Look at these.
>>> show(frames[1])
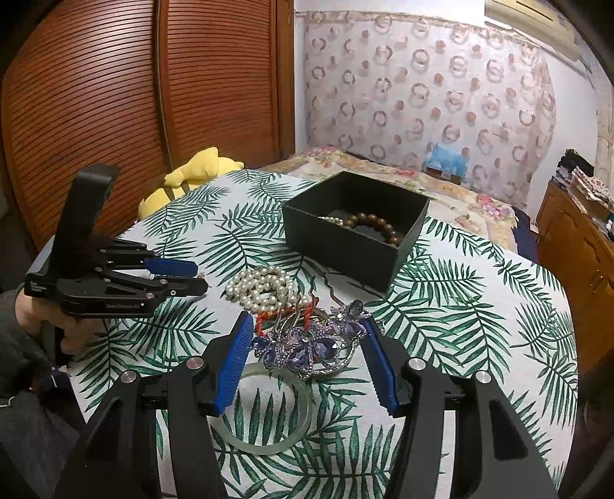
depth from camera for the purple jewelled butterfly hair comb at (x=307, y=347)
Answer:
10.5 cm
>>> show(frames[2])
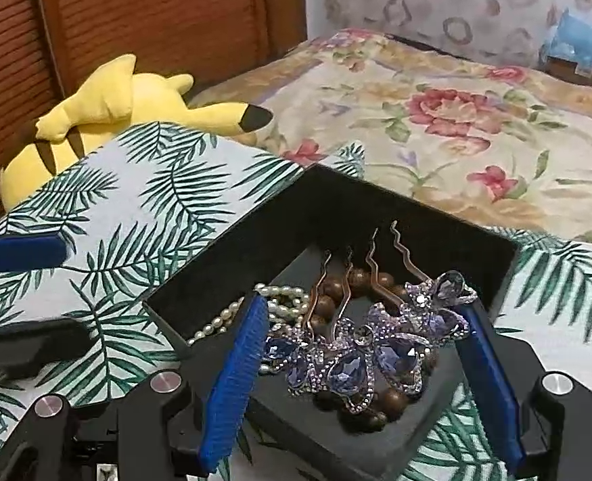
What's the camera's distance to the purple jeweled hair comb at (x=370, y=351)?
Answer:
10.8 cm
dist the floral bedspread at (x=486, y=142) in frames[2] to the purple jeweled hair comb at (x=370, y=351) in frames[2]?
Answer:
87.9 cm
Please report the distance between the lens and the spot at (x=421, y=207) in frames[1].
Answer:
26.4 cm
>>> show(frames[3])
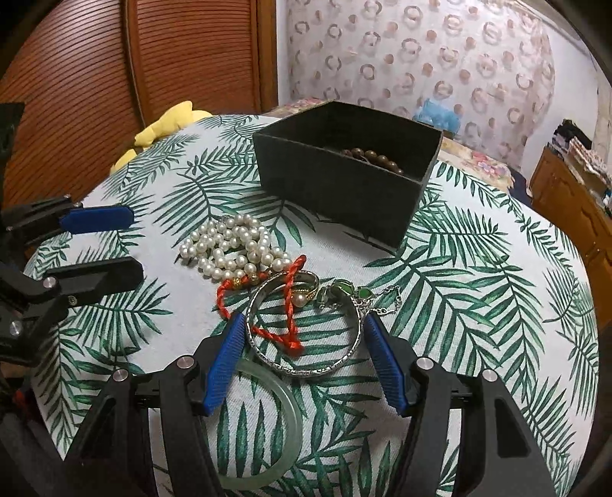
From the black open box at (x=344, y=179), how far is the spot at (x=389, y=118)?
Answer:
12.5 cm
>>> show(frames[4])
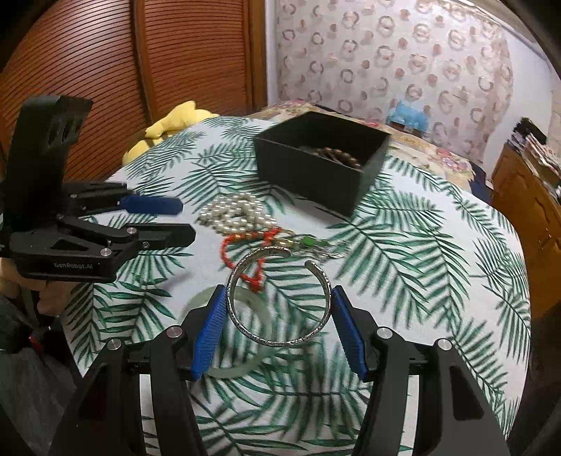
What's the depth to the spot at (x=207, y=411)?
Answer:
10.4 cm
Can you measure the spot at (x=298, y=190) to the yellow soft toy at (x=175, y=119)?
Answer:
64.2 cm
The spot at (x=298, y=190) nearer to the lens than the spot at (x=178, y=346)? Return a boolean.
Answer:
False
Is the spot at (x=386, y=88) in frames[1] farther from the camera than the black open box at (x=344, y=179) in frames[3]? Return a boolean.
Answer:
True
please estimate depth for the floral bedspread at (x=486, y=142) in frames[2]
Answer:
84.9 cm
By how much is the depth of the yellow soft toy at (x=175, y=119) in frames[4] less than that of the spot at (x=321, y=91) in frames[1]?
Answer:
123.9 cm
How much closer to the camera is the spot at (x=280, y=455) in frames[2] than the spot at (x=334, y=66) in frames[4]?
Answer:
133.7 cm
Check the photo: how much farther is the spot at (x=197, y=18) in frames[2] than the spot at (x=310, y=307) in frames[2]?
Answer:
82.6 cm
